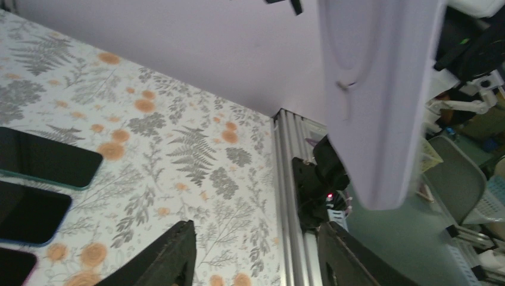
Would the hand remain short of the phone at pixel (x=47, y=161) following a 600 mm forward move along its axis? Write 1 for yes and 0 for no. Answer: 0
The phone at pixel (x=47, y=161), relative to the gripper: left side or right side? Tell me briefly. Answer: I'd say left.
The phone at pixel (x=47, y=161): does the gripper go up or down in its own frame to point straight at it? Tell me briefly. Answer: It's down.
